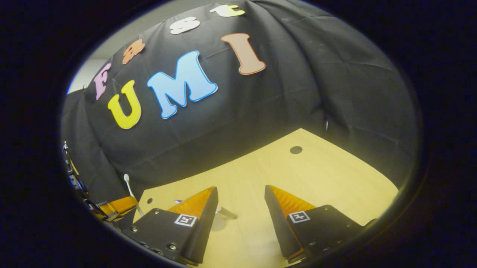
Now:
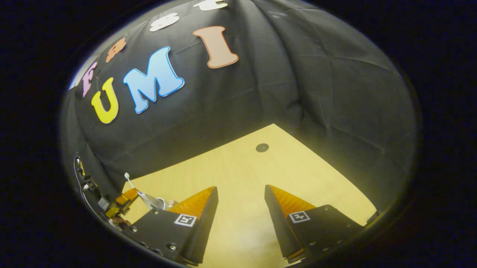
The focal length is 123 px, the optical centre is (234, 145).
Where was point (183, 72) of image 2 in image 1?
[214, 77]
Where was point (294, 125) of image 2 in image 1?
[318, 129]
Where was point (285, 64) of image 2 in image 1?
[306, 71]
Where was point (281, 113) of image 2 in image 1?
[307, 118]
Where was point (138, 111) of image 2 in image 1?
[164, 116]
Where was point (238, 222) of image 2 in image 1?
hidden
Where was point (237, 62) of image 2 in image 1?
[264, 69]
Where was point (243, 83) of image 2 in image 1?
[271, 90]
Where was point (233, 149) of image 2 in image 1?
[268, 153]
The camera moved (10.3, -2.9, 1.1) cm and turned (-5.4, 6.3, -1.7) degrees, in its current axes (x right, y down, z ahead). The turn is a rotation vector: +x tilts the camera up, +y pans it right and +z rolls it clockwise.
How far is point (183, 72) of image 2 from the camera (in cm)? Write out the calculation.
Same point in image 1: (214, 77)
Lens distortion: too large to triangulate
Estimated depth ≈ 43.6 cm
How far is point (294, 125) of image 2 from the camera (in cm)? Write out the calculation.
Same point in image 1: (318, 129)
Lens distortion: too large to triangulate
Estimated depth ≈ 70.6 cm
